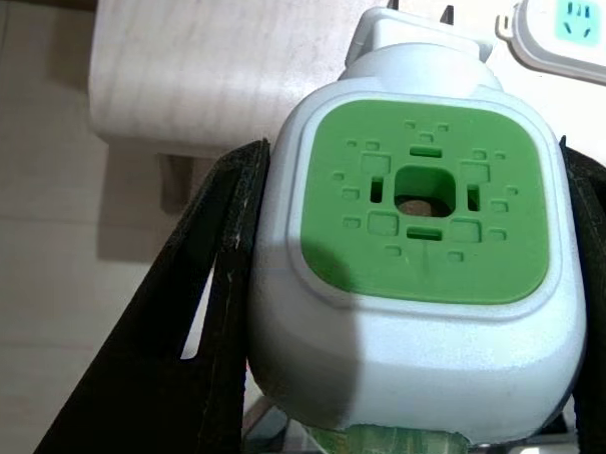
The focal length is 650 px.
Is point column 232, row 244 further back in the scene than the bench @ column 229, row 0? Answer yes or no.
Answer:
no
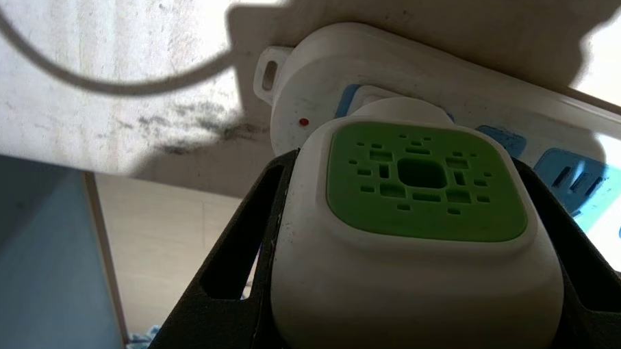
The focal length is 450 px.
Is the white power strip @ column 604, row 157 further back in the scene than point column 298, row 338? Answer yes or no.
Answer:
yes
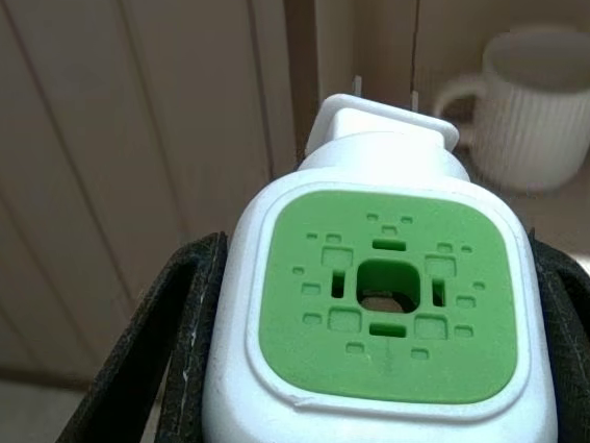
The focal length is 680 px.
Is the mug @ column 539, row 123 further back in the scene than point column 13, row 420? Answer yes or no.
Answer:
no
